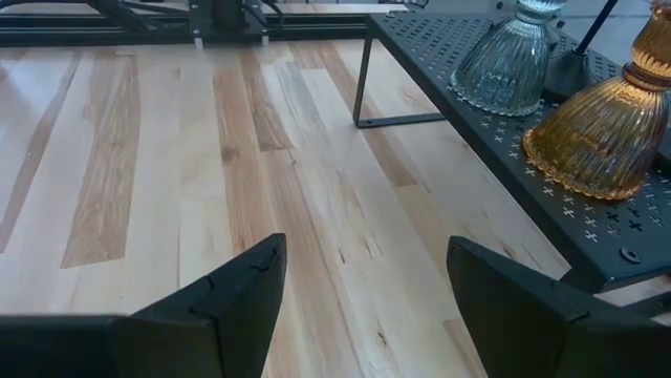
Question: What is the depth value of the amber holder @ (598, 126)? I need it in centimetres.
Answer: Approx. 18.6cm

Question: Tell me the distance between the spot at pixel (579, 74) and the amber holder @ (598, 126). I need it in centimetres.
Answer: Approx. 11.6cm

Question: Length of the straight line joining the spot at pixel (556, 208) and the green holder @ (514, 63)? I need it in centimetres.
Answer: Approx. 10.9cm

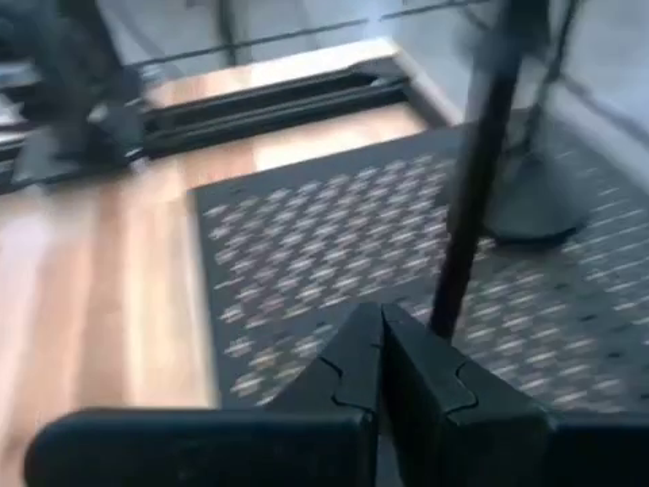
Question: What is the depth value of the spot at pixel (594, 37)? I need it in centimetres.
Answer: Approx. 235.3cm

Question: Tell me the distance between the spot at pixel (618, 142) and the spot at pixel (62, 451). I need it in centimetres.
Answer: Approx. 215.4cm

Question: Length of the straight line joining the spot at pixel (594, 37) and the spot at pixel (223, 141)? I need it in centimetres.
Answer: Approx. 264.3cm

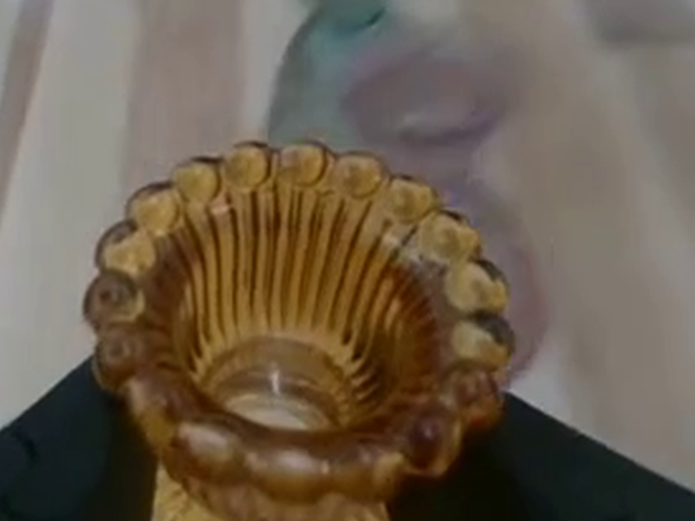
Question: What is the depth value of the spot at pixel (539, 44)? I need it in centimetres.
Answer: Approx. 32.1cm

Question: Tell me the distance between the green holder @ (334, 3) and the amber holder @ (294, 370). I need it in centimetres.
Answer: Approx. 15.8cm

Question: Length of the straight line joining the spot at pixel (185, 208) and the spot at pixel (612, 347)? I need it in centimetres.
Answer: Approx. 18.1cm

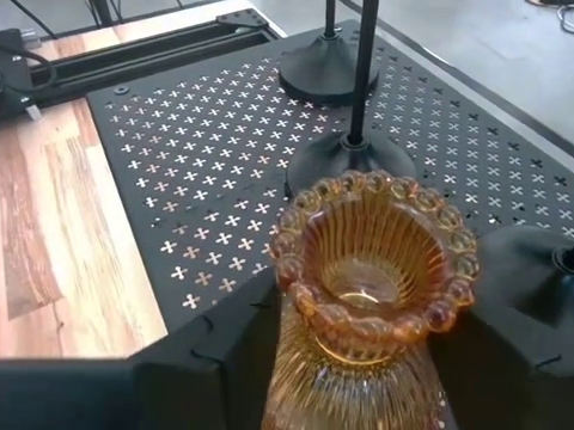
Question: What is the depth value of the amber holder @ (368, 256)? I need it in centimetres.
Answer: Approx. 9.1cm

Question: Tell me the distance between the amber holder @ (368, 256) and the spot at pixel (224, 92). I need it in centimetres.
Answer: Approx. 20.5cm

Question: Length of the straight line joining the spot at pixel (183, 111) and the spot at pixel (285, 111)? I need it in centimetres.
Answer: Approx. 6.4cm

